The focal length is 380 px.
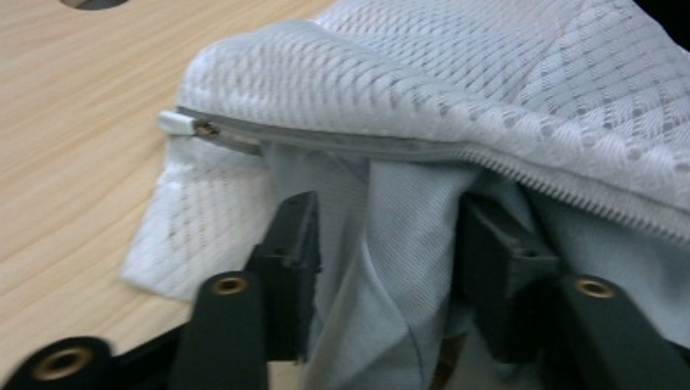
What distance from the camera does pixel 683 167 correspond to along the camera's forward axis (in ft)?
0.205

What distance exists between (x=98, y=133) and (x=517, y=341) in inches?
8.23

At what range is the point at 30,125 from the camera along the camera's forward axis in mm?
195

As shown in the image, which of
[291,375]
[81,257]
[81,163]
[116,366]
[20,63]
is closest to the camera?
[116,366]

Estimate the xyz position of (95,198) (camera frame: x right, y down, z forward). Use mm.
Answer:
(-113, 2, 174)

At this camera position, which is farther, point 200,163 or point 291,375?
point 200,163

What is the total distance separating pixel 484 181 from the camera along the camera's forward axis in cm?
9.3

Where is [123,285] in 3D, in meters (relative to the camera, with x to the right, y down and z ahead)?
(-0.089, 0.037, 0.154)

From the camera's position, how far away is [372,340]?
8.6 centimetres

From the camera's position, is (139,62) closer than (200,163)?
No

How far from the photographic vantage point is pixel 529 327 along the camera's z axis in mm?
71

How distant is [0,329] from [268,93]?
0.134 meters

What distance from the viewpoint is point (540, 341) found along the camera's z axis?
0.071 m

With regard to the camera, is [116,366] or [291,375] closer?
[116,366]

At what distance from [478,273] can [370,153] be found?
38 mm

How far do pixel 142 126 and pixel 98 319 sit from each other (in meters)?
0.099

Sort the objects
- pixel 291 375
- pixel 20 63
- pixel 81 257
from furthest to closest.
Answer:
pixel 20 63, pixel 81 257, pixel 291 375

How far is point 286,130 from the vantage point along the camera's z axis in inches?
4.29

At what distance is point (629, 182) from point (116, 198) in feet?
0.621

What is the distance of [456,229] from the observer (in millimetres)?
92

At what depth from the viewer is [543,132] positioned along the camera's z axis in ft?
0.241

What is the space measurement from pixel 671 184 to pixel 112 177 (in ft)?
0.666

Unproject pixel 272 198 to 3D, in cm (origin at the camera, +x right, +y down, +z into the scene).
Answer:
(-3.4, 0.2, 17.8)
